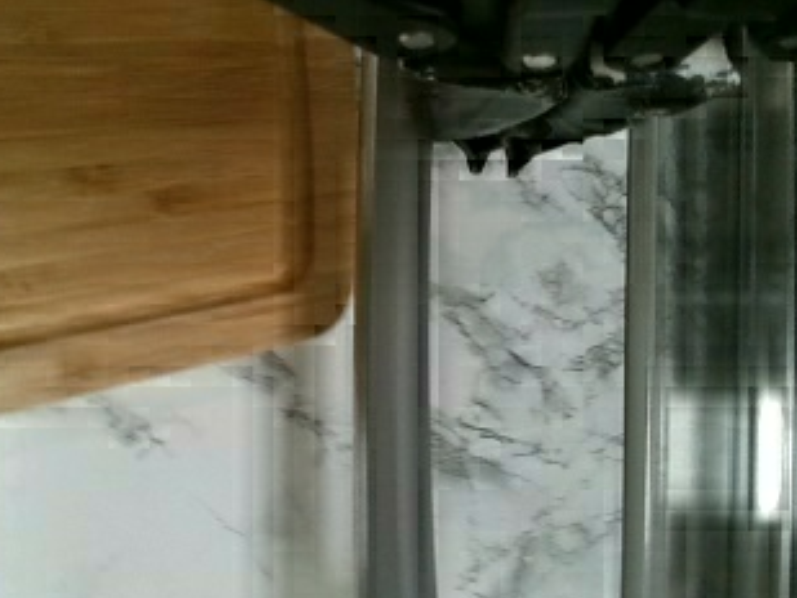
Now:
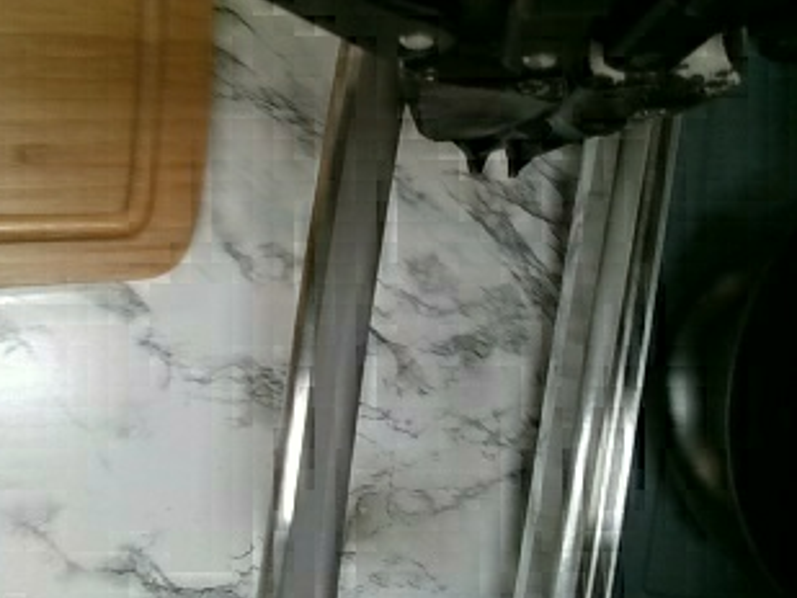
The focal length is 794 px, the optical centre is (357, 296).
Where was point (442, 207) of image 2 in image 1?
[565, 208]
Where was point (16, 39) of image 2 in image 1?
[135, 51]
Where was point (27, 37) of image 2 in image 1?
[147, 46]
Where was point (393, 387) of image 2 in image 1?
[540, 416]
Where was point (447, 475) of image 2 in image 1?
[597, 502]
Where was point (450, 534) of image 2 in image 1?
[606, 564]
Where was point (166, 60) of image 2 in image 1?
[307, 66]
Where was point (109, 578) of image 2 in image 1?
out of view
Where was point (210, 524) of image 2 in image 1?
out of view
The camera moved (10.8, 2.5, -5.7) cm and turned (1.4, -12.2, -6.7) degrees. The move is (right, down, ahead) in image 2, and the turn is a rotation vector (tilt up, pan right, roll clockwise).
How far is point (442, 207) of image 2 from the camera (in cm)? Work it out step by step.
In image 1: (565, 208)
Lens distortion: small
Without the rotation = (565, 208) rotated by (-1.4, 12.2, 6.7) degrees = (767, 258)
Disparity in x = 767 - 442 = 325 px
Pixels from centre = 767 - 357 = 410 px
Depth = (focal length * move right - pixels from centre * move ahead) / disparity = (794 * 10.8 - 410 * (-5.7)) / 325 = (8575.2 - (-2337)) / 325 = 10912.2 / 325 = 33.6 cm
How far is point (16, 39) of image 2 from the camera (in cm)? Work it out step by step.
In image 1: (135, 51)
Lens distortion: small
Without the rotation = (135, 51) rotated by (-1.4, 12.2, 6.7) degrees = (338, 66)
Disparity in x = 338 - 16 = 322 px
Pixels from centre = 338 - 357 = -19 px
Depth = (focal length * move right - pixels from centre * move ahead) / disparity = (794 * 10.8 - (-19) * (-5.7)) / 322 = (8575.2 - 108.3) / 322 = 8466.9 / 322 = 26.3 cm
